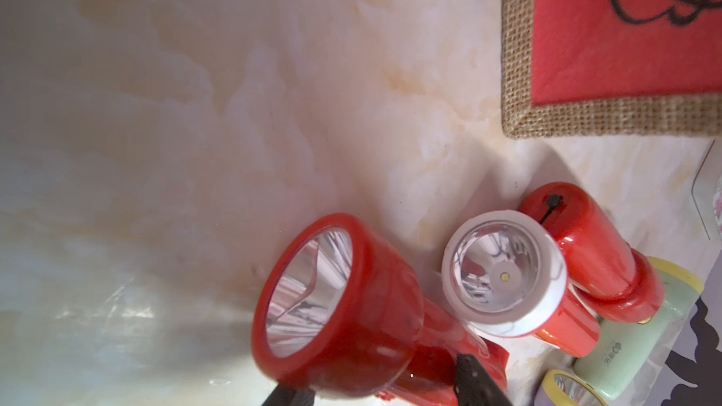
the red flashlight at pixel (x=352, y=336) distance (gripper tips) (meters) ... 0.041
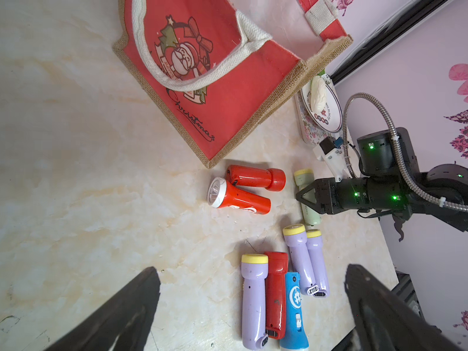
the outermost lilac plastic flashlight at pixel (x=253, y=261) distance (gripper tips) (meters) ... 0.241
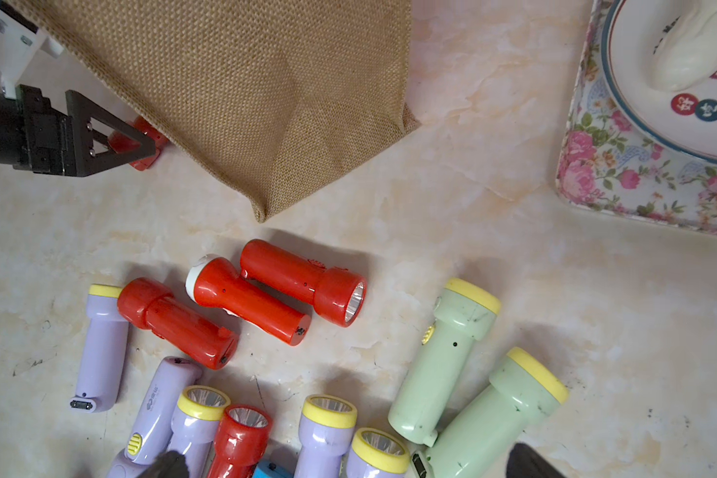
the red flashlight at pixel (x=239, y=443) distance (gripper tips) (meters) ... 0.213
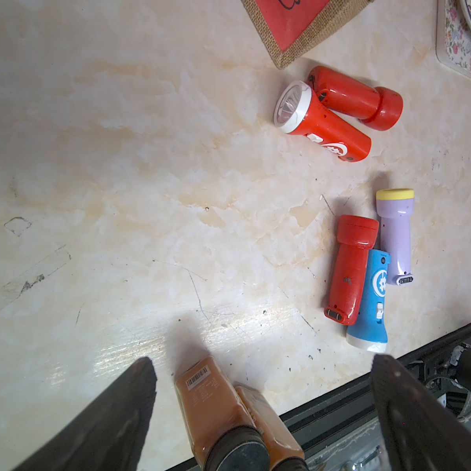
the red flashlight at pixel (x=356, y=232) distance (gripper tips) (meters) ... 0.241
